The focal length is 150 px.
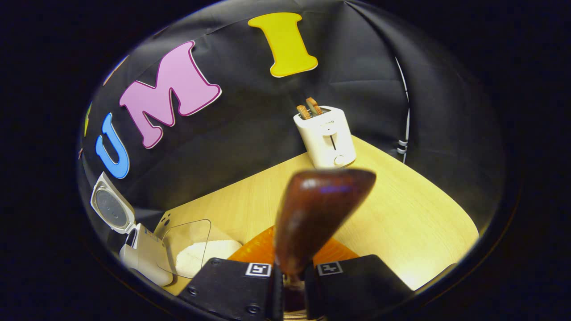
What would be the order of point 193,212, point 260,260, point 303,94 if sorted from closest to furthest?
point 260,260, point 303,94, point 193,212

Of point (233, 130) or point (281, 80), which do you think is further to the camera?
point (233, 130)

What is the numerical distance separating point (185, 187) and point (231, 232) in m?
0.38

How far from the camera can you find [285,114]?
450 millimetres

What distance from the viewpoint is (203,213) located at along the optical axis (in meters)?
0.45

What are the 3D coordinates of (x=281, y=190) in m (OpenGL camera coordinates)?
(-0.014, -0.082, -0.403)

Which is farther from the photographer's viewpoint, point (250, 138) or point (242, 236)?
point (250, 138)

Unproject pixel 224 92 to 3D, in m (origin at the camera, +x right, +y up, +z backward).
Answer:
(-0.181, 0.240, -0.339)

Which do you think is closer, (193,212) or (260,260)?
(260,260)

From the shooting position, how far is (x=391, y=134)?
449 mm

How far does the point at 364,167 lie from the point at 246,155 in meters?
0.39

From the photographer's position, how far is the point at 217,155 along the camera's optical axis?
468mm

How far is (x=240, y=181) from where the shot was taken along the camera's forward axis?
0.56m

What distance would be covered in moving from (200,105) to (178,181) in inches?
14.94

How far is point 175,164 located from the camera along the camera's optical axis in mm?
428

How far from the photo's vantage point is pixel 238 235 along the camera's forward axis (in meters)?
0.30

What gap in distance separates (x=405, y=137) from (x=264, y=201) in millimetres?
599

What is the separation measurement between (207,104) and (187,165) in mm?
274

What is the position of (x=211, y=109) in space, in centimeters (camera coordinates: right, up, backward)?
(-22.8, 18.9, -35.9)

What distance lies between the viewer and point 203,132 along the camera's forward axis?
39.7 centimetres

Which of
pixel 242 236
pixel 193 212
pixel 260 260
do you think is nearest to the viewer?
pixel 260 260

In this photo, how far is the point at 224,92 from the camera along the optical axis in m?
0.34

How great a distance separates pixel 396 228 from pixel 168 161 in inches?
27.26
